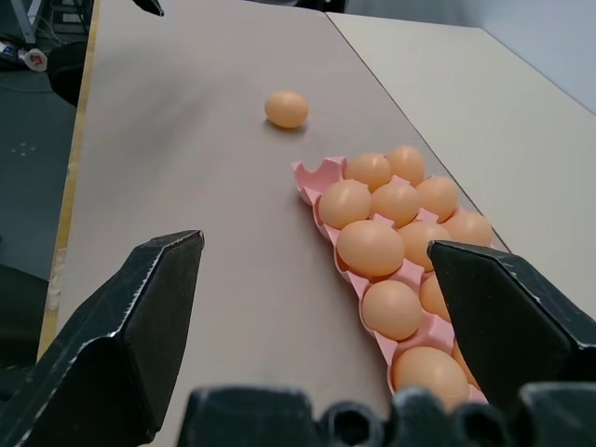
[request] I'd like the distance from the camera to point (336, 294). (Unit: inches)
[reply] 11.0
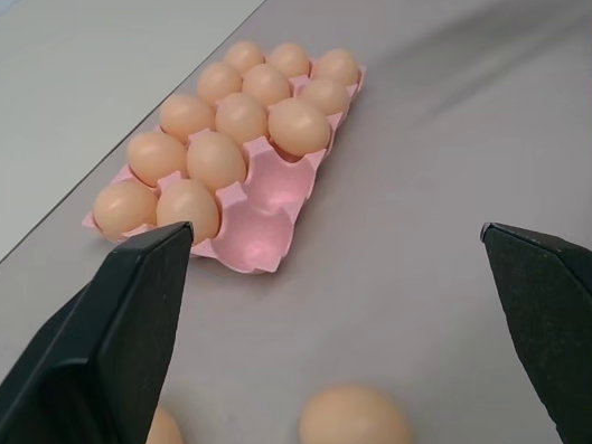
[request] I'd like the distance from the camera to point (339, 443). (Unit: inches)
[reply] 6.9
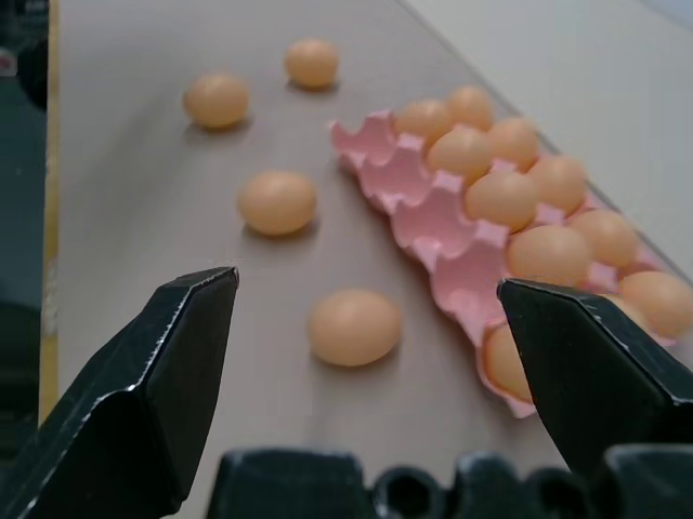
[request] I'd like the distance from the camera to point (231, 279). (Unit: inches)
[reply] 3.9
